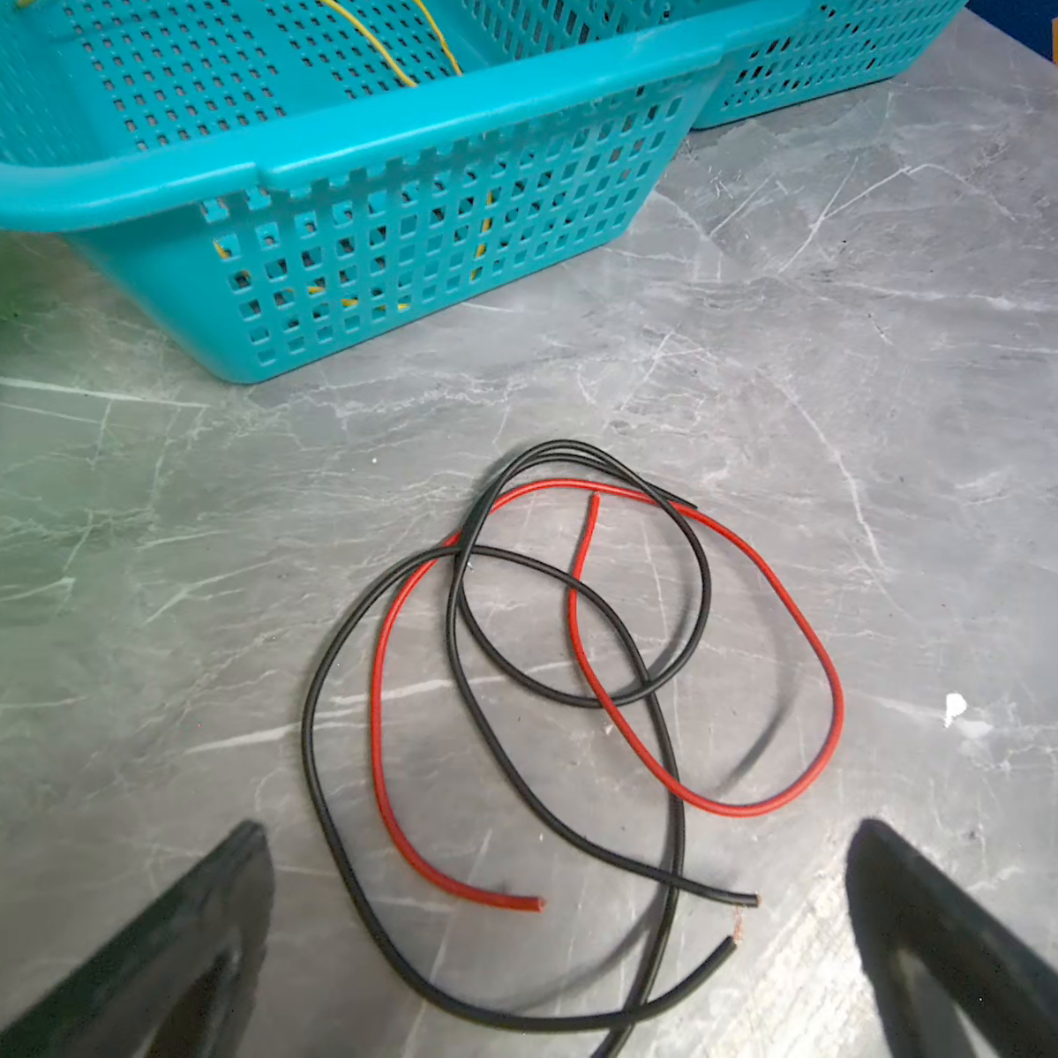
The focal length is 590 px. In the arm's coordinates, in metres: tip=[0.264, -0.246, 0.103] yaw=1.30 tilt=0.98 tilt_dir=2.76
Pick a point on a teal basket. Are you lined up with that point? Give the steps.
Teal basket: pixel (457, 169)
Spot straight below the gripper: (519, 858)
Gap right in the picture: about -0.032 m
Gap up in the picture: about 0.167 m
Picture right, in the arm's axes = (cos(yaw), sin(yaw)) = (cos(1.30), sin(1.30)) = (0.267, 0.964)
Picture up, in the arm's axes = (-sin(yaw), cos(yaw)) = (-0.964, 0.267)
Move = gap right * picture right + gap up * picture up = -0.032 * (0.267, 0.964) + 0.167 * (-0.964, 0.267) = (-0.170, 0.014) m
Target = tip + move = (0.264, -0.246) + (-0.170, 0.014) = (0.094, -0.232) m
Distance to move = sqrt((-0.170)^2 + 0.014^2) = 0.171 m
Lined up (within 0.02 m)? 0.171 >= 0.02, so no
